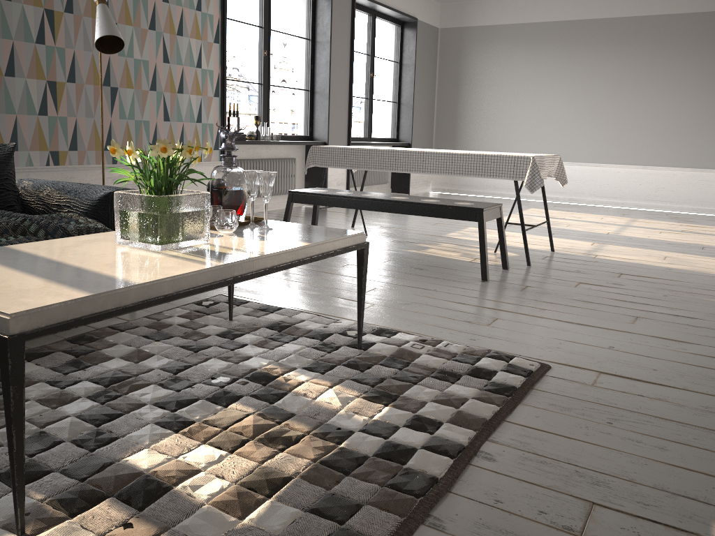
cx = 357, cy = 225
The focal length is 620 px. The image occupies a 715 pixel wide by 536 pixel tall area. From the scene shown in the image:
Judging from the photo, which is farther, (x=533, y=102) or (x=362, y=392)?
(x=533, y=102)

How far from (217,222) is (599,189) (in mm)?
7765

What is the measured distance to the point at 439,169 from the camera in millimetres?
4635

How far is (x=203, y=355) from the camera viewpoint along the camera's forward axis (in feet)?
7.91

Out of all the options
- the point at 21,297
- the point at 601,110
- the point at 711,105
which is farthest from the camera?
the point at 601,110

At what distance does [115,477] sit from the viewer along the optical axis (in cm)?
153

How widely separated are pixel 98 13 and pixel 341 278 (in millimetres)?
2121

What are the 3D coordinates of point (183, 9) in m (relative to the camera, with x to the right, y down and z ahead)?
(-1.50, -1.87, 5.33)

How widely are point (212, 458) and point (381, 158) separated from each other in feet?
11.4

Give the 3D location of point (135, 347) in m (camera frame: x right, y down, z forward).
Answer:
(-0.89, 0.49, 2.48)

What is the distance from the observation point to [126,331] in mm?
2655

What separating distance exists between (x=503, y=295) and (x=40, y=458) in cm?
257

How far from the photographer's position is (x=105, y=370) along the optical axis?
2.21 meters

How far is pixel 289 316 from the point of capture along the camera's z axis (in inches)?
117

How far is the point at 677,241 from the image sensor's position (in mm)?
5780

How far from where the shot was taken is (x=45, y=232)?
2675mm

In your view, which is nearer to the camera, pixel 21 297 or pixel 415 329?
pixel 21 297

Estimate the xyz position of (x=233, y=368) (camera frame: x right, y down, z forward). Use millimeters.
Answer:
(-458, 526, 2281)

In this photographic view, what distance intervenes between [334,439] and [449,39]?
29.4ft

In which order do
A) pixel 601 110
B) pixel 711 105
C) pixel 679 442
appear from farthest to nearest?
1. pixel 601 110
2. pixel 711 105
3. pixel 679 442

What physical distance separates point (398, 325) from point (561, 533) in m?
1.55

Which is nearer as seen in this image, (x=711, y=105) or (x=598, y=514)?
(x=598, y=514)

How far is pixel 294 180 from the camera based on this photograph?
23.9ft
